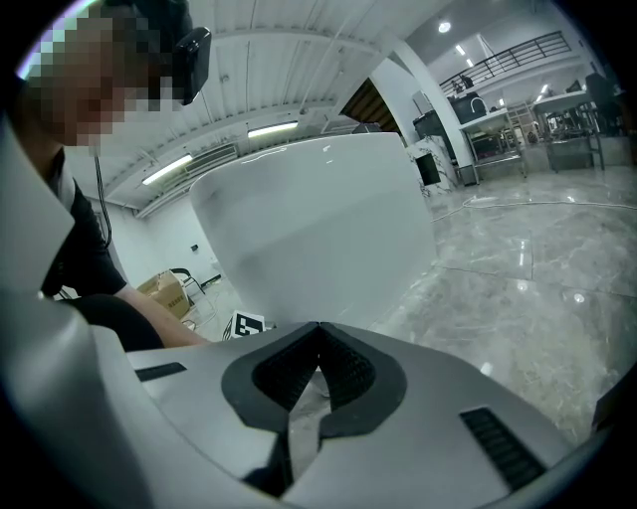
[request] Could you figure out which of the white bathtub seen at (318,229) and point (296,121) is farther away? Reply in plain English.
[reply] Of the white bathtub seen at (318,229) and point (296,121), the camera is farther from point (296,121).
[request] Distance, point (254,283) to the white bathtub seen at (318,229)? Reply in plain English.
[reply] The Euclidean distance from point (254,283) to the white bathtub seen at (318,229) measures 20.5 cm.
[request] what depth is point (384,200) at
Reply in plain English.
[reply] From the viewpoint of this photo, point (384,200) is 46.1 cm away.
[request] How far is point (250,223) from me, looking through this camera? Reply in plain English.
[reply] Relative to the camera, point (250,223) sits at a depth of 31.2 cm.
